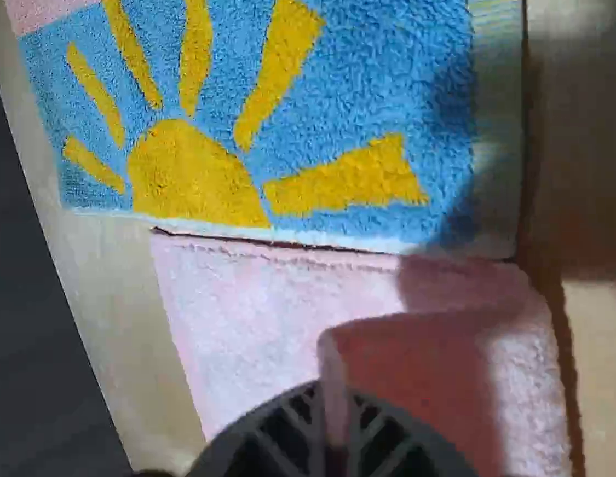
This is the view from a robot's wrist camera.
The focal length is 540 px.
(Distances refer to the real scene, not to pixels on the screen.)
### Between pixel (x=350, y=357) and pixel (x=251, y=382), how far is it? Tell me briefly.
~15.0 cm

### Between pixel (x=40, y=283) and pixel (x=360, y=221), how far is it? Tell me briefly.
~93.2 cm

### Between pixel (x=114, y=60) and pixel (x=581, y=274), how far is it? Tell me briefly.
~21.4 cm

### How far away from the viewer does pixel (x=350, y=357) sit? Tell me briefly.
Pixel (x=350, y=357) sits about 12.7 cm away.

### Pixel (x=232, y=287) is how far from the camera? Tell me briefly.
Looks like 25.2 cm.

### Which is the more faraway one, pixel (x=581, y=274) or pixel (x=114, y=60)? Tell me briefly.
Looks like pixel (x=114, y=60).

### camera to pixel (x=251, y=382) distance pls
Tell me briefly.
About 26.6 cm from the camera.

